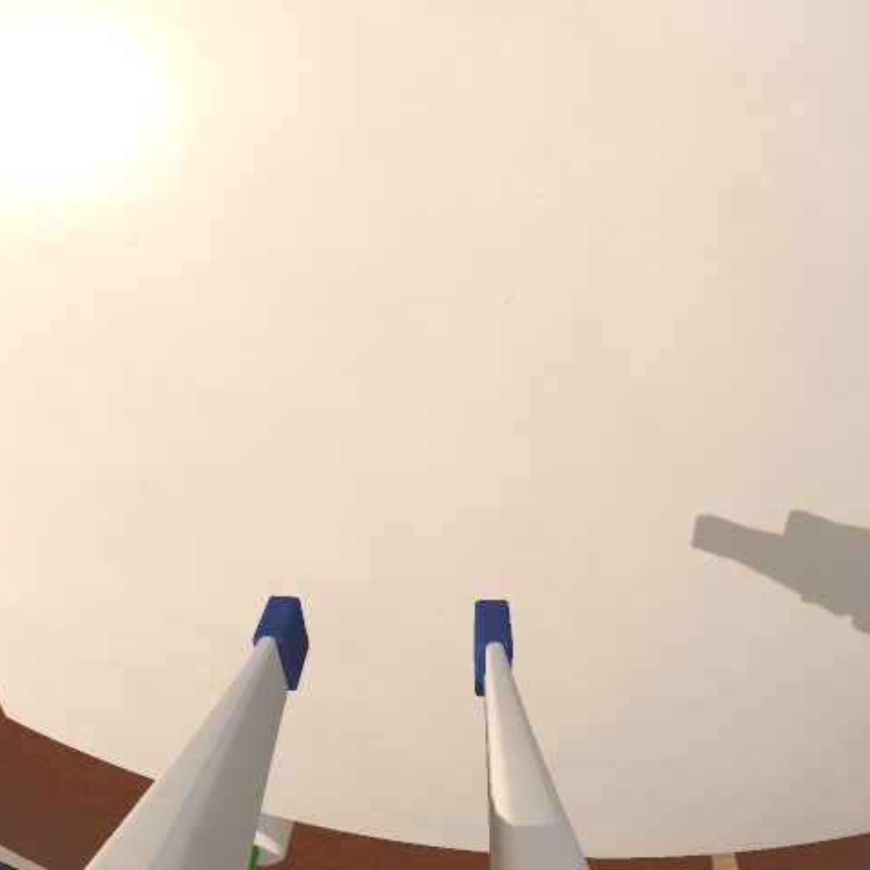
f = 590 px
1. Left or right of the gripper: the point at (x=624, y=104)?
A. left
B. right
B. right
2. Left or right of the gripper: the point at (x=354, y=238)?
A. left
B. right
A. left
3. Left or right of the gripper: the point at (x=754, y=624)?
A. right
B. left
A. right
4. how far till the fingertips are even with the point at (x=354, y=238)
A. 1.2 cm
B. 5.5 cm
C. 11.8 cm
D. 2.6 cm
C. 11.8 cm
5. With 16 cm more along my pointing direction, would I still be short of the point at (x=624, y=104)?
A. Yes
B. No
B. No
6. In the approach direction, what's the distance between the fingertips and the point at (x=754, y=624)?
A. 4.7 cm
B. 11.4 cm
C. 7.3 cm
B. 11.4 cm
